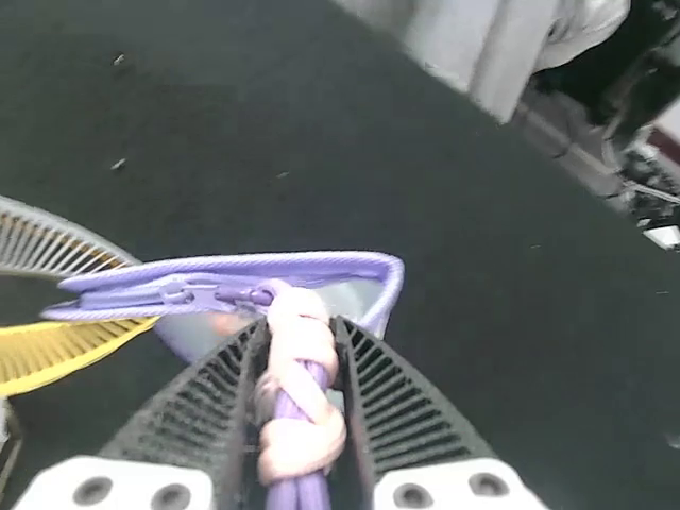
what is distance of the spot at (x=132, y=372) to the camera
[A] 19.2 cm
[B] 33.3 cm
B
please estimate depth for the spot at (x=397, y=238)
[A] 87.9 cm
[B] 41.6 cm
B
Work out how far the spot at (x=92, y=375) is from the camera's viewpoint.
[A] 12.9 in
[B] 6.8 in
A
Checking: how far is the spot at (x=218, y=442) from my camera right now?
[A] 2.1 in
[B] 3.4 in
B
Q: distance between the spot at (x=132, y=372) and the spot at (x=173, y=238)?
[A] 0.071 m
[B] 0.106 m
B
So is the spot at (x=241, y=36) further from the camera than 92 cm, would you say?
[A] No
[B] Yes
A
